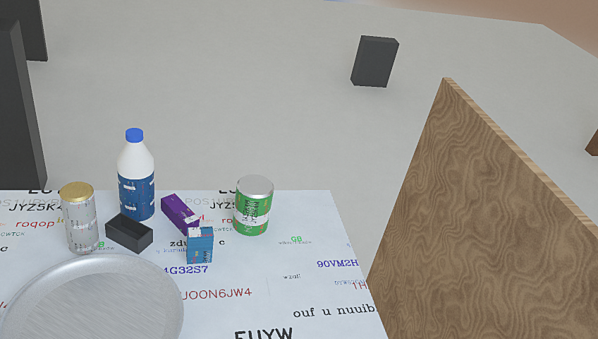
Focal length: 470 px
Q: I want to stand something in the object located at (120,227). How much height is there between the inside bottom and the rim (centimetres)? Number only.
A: 3.2
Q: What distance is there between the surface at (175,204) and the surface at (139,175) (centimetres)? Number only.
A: 11.9
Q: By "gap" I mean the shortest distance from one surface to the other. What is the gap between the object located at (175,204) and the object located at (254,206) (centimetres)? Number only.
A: 6.9
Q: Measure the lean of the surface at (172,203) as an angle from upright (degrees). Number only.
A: 89
